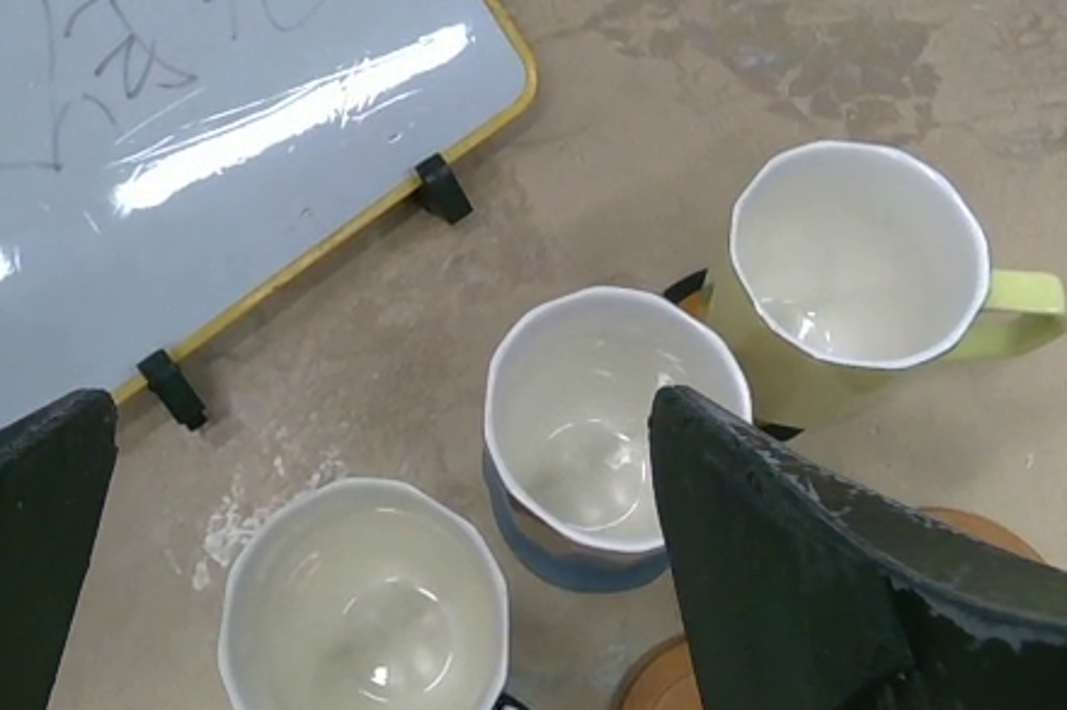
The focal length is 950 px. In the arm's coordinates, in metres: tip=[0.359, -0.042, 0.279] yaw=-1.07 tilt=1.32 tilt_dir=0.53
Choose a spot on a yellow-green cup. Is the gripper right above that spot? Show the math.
Yellow-green cup: at (859, 279)
Where the gripper would land: (461, 589)
Error right in the image ≈ 0.150 m
Error up in the image ≈ 0.106 m
Image right, in the arm's axes = (cos(yaw), sin(yaw)) = (cos(-1.07), sin(-1.07)) = (0.480, -0.877)
Image up, in the arm's axes = (-sin(yaw), cos(yaw)) = (0.877, 0.480)
Move = error right · image right + error up · image up = 0.150 · (0.480, -0.877) + 0.106 · (0.877, 0.480) = (0.165, -0.081) m
New position = tip + move = (0.359, -0.042) + (0.165, -0.081) = (0.524, -0.123) m
Distance to move = √(0.165² + (-0.081)²) = 0.184 m
Lined up (within 0.02 m)? 0.184 ≥ 0.02, so no
